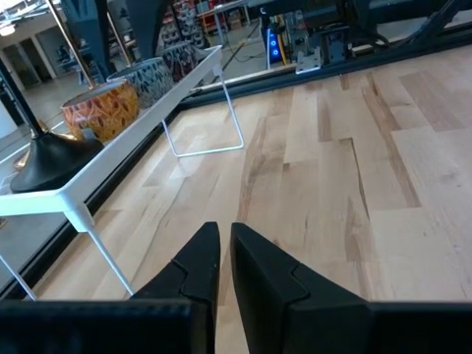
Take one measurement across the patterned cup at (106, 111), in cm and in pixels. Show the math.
Real size ≈ 6.1 cm
Endpoints: (69, 129), (136, 97)
Apparent size = √((136 − 69)² + (129 − 97)²) = 74 px
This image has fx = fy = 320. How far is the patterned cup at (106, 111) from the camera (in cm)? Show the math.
Depth = focal length × real size / apparent size = 320 × 6.1 / 74 = 26.4 cm
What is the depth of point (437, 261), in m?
0.234
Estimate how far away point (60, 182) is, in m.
0.203
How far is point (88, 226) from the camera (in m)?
0.199
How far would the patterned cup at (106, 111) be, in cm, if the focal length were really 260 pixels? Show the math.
Depth = focal length × real size / apparent size = 260 × 6.1 / 74 = 21.4 cm
